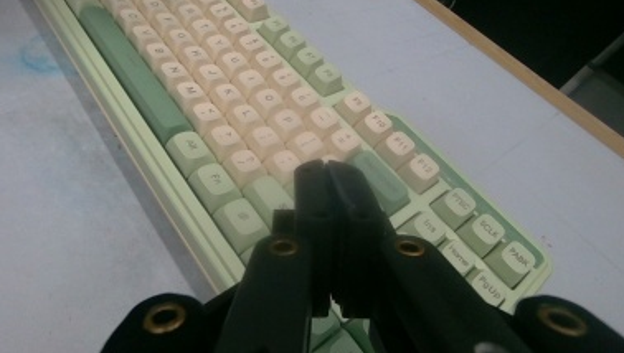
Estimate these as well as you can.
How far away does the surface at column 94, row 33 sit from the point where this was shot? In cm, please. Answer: 21.0 centimeters
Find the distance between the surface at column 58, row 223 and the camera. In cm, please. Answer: 16.1 centimeters
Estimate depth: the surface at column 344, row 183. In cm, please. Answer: 9.7 centimeters
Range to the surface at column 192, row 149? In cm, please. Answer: 17.4 centimeters
